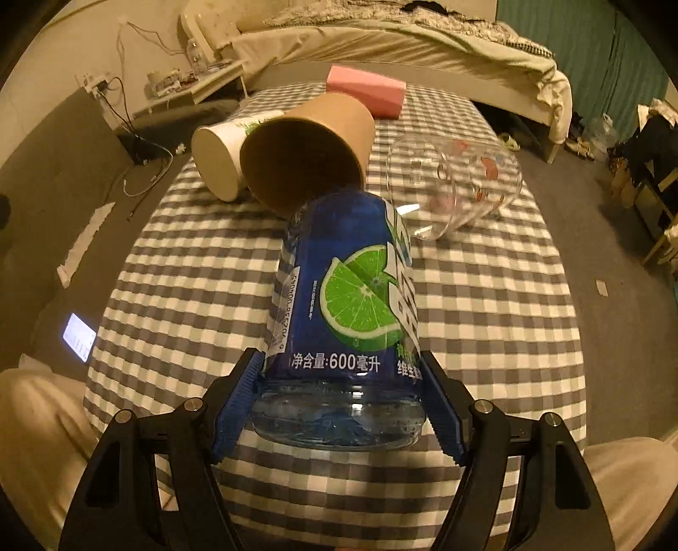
### What is the distance between the camera and the spot at (x=217, y=257) (inches)? Answer in JSON.
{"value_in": 7.2}

### Is the gap between the camera and the spot at (x=476, y=303) smaller than 8.3in? Answer in JSON.
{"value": true}

### depth from camera for the spot at (x=543, y=389)
(in inches) Answer in JSON.
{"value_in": 4.7}

### Who is nearer to the camera, the spot at (x=271, y=436) or the spot at (x=394, y=119)? Answer in JSON.
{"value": "spot at (x=271, y=436)"}

### In three-dimensional space, how far apart are the spot at (x=271, y=436) and the spot at (x=394, y=119) (inches)? Answer in JSON.
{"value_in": 13.7}

